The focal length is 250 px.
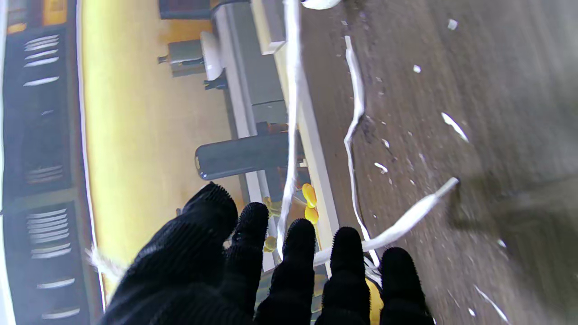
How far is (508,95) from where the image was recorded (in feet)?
0.352

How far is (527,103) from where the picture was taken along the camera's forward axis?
100 millimetres

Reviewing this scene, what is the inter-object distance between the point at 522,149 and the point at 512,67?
0.035 m

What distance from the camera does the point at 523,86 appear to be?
10.0 cm

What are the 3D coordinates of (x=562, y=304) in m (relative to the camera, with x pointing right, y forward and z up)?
(0.121, 0.102, -0.055)

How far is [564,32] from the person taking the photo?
8.3cm

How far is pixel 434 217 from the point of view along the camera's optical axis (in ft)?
0.570

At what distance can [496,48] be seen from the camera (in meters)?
0.108

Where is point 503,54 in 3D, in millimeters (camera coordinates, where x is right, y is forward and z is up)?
(98, 106, 52)

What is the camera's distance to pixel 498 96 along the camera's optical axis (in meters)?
0.111

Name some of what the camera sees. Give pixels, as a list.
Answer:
- lace (289, 135)

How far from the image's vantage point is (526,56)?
97 millimetres
